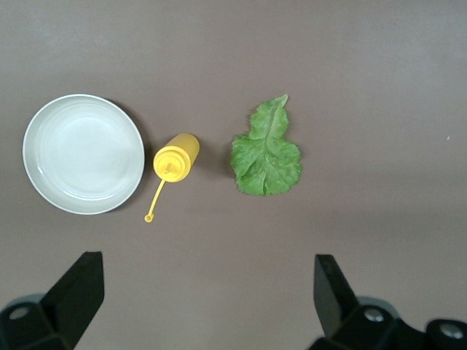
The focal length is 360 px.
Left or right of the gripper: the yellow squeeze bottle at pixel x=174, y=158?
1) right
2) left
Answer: 2
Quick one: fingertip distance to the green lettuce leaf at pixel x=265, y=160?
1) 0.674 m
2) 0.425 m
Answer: 2
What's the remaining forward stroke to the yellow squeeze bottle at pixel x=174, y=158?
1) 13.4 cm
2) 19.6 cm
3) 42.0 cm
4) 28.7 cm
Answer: 4
